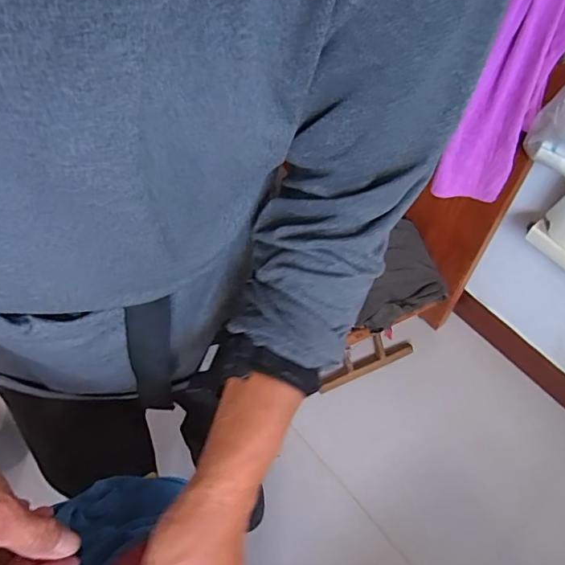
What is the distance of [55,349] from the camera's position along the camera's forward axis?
39.2cm

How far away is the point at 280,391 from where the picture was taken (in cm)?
34.6

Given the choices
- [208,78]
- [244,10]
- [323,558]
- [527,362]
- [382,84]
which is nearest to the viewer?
[244,10]

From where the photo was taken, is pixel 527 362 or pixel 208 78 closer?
pixel 208 78

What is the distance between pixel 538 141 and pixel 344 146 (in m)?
0.64

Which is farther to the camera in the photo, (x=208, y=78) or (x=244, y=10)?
(x=208, y=78)

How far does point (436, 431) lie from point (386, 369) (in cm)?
21.0

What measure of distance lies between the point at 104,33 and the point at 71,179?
0.07 m

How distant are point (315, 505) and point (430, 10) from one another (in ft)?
3.84

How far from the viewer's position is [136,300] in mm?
358

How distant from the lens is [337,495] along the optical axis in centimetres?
119.9

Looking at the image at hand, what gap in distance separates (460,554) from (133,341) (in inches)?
42.33

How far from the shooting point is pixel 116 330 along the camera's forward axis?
388 millimetres

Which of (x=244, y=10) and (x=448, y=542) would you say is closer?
(x=244, y=10)

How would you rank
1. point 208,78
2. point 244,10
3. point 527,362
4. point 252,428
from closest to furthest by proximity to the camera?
point 244,10 → point 208,78 → point 252,428 → point 527,362

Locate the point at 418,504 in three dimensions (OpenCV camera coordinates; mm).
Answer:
(341, 549, 1198)

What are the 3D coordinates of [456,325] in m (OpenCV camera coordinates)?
(0.527, 0.130, 1.427)

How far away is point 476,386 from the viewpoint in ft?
4.42

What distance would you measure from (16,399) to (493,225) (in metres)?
0.91

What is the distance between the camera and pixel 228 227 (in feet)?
1.22

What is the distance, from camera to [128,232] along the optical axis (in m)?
0.27

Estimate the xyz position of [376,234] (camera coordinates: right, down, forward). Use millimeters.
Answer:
(69, -35, 351)

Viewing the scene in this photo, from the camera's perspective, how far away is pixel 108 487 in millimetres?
495
